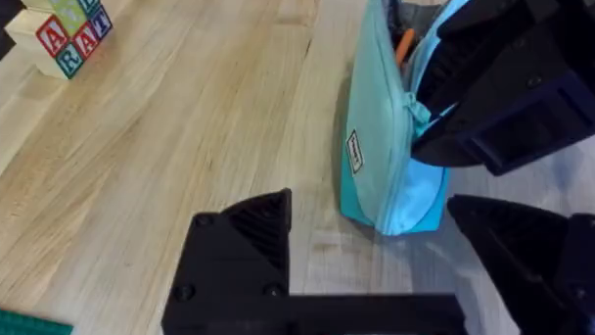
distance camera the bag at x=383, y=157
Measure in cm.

24.0 cm.

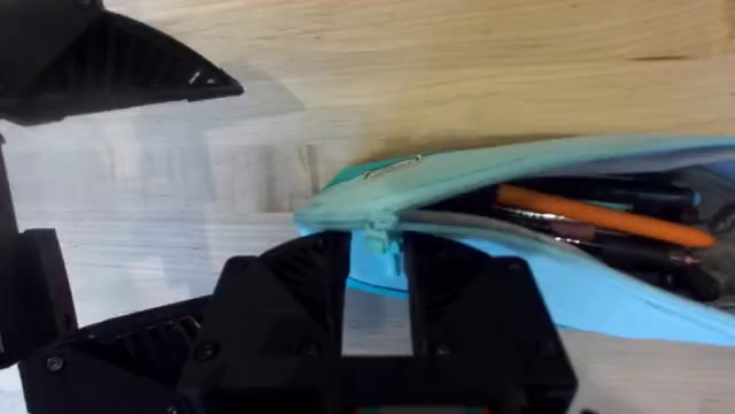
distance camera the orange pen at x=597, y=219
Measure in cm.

21.5 cm.

